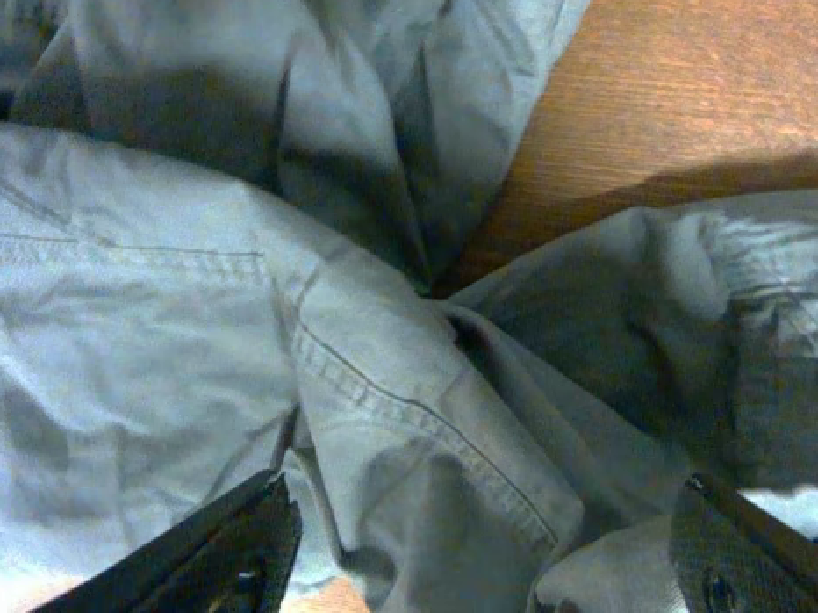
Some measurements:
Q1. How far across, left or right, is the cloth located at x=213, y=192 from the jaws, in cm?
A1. left: 8.8 cm

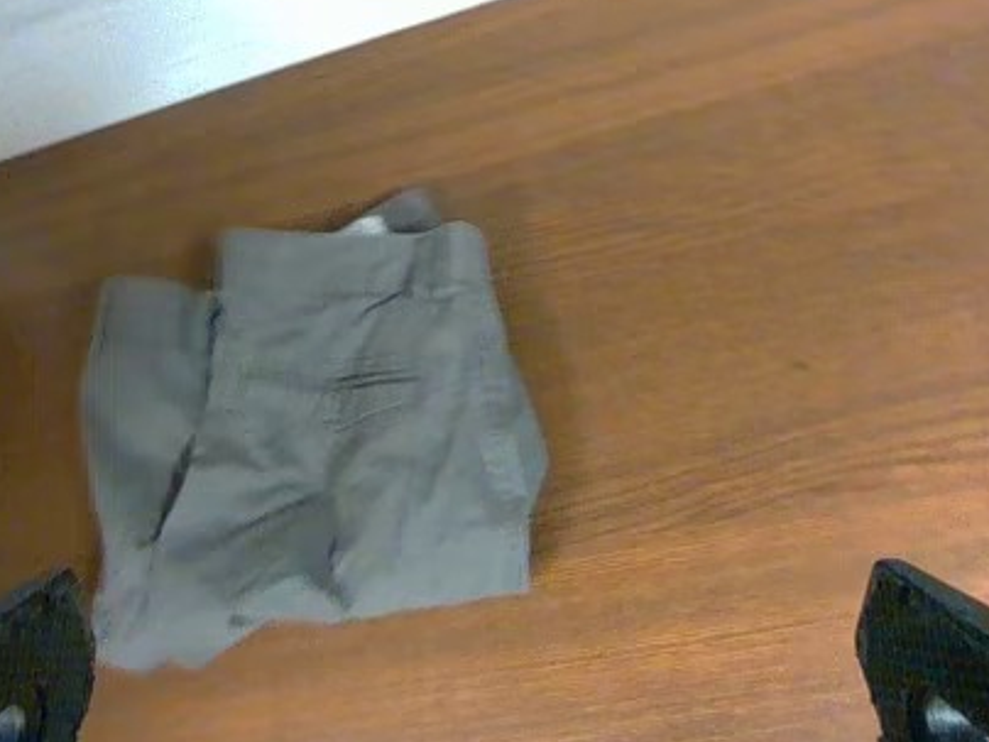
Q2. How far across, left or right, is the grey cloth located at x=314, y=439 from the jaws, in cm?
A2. left: 10.4 cm

